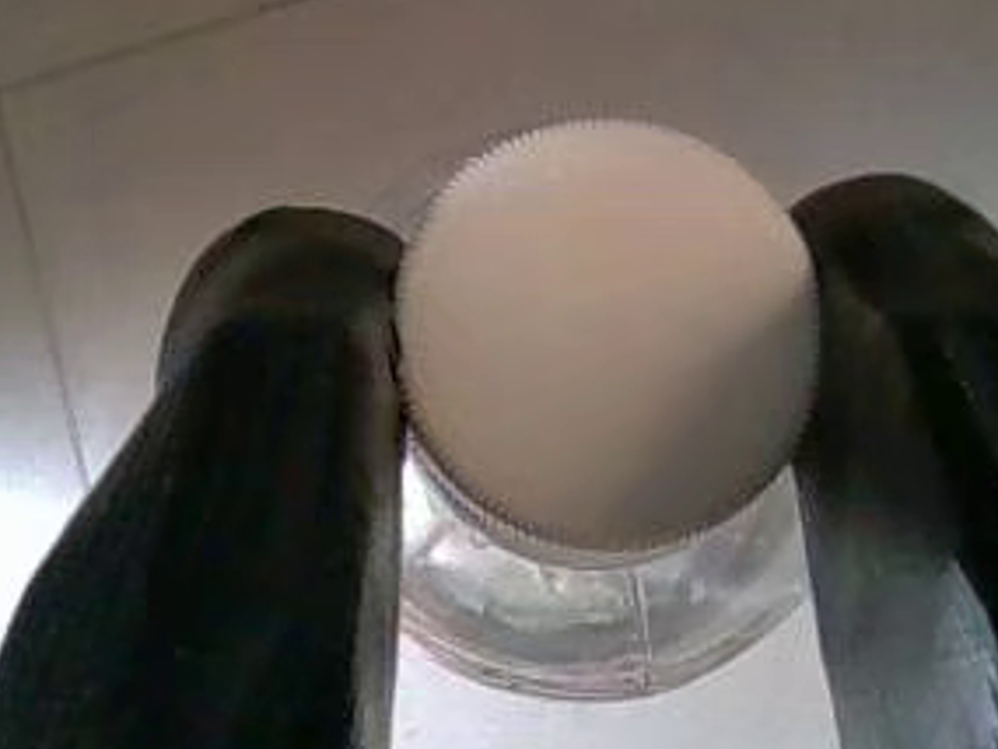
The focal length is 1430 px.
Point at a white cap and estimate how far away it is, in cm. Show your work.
Location: (604, 281)
Edge pixels: (607, 124), (607, 561)
Size in pixels = 561 - 124 = 437 px
Actual size: about 2.7 cm
Depth = focal length * actual size / size in pixels = 1430 * 2.7 / 437 = 8.8 cm
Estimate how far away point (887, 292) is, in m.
0.081
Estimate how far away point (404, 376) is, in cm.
8.7
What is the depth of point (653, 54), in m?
0.641
